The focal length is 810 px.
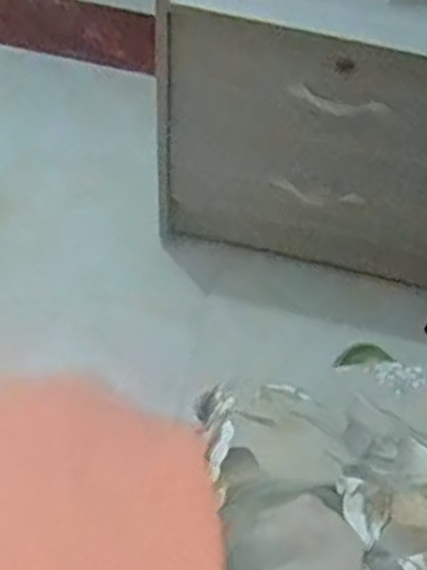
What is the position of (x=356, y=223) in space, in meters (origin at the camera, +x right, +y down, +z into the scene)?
(0.216, -0.093, 1.213)

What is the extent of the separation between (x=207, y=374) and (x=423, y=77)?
1.944 feet

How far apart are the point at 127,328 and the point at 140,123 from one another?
1.482 feet

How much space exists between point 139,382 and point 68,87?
633 millimetres

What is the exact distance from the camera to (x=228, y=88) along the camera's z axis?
42.65 inches

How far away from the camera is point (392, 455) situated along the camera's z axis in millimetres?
581

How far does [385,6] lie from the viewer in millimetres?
984

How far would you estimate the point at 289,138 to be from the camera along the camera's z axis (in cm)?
111.9

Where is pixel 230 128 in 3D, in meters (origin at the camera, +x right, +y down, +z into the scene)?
(0.024, -0.222, 1.142)

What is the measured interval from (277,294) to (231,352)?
0.384 feet

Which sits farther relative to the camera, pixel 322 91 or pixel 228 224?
pixel 228 224

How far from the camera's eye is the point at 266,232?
50.76 inches

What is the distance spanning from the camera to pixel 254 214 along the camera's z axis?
4.137 feet

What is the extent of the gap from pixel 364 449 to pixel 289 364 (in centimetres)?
74.4

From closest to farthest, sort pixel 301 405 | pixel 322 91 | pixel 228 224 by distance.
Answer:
pixel 301 405
pixel 322 91
pixel 228 224

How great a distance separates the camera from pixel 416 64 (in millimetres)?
962

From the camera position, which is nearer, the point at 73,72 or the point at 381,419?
the point at 381,419

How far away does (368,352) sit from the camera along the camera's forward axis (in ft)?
3.825

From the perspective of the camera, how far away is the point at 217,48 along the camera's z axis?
1.032m

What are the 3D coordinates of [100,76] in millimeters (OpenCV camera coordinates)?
(-229, -421, 1626)

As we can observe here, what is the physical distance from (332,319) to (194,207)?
28.1 cm

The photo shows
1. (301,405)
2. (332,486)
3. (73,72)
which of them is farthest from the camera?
(73,72)
